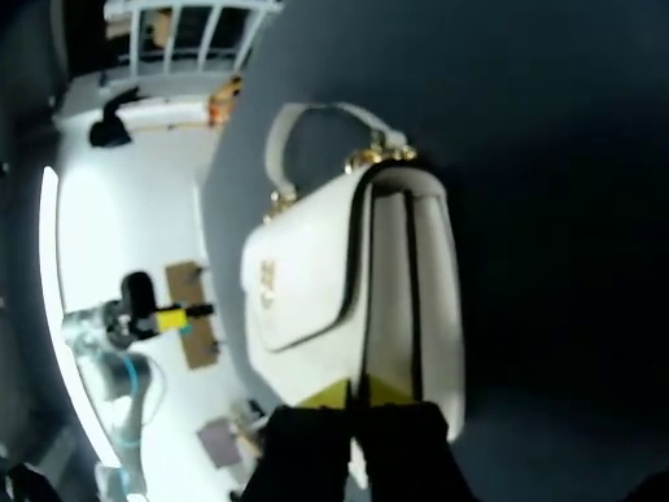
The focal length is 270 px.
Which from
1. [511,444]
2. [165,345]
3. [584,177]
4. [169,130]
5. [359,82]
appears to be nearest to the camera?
[584,177]

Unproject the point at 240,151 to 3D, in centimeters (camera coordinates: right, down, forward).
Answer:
(-15.5, -16.5, 41.5)

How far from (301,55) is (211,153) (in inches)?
117.76

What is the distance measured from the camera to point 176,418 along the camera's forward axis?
206.8 centimetres

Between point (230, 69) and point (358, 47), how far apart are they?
150.98 inches

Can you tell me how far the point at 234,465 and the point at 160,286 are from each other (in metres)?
2.076

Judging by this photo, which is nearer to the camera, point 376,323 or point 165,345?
point 376,323

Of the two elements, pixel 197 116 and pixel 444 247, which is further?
pixel 197 116

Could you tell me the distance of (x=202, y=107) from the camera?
8.755 feet

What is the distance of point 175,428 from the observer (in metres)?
2.020

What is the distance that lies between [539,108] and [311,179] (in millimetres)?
180

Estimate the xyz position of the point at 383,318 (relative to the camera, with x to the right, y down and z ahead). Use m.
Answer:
(0.021, 0.029, 0.117)

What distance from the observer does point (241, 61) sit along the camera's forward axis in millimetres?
2713

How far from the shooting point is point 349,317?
11.5cm

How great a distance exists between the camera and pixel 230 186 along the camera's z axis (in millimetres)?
500

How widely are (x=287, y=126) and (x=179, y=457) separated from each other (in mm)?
3206

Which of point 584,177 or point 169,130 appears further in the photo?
point 169,130

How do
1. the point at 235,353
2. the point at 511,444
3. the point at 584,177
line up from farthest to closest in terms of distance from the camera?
1. the point at 235,353
2. the point at 511,444
3. the point at 584,177

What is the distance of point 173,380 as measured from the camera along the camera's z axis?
2164 millimetres

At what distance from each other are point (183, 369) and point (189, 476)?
1.282m

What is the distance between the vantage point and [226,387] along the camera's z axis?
248.6 centimetres

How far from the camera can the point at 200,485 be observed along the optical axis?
76.24 inches

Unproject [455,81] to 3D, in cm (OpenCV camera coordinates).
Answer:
(5.5, -8.3, 10.5)
